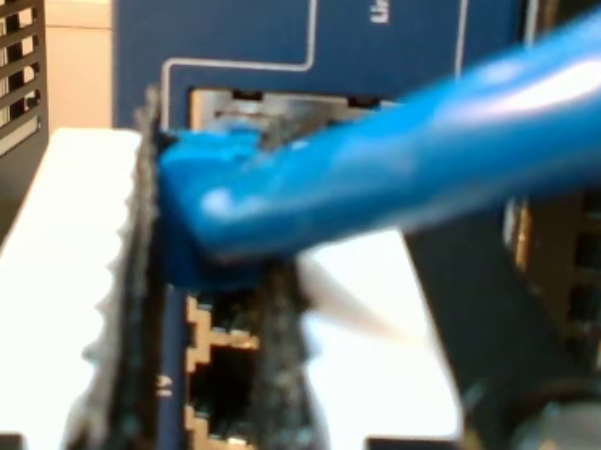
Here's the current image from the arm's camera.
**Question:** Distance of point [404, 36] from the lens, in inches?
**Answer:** 5 inches, roughly.

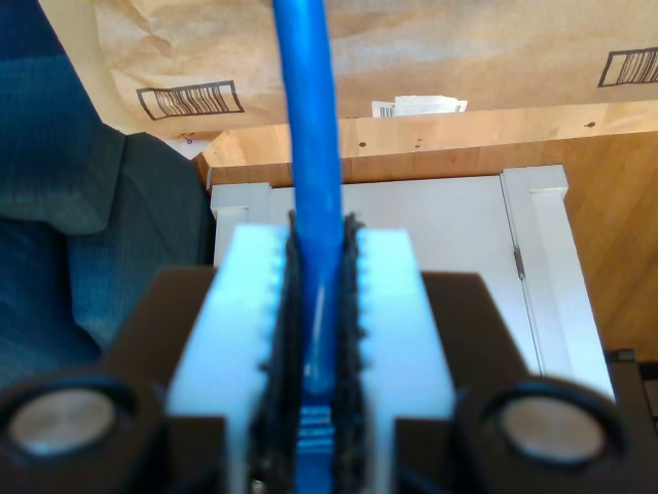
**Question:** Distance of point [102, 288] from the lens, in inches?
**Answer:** 43 inches, roughly.

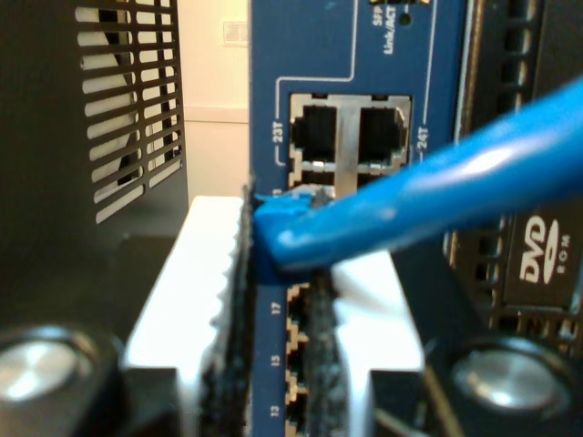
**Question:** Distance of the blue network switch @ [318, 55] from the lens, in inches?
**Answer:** 5 inches, roughly.

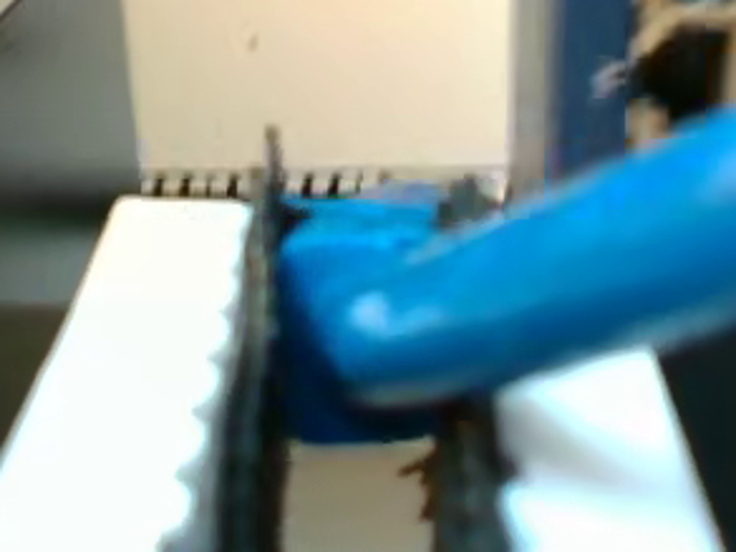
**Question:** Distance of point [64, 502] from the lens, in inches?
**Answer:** 3 inches, roughly.

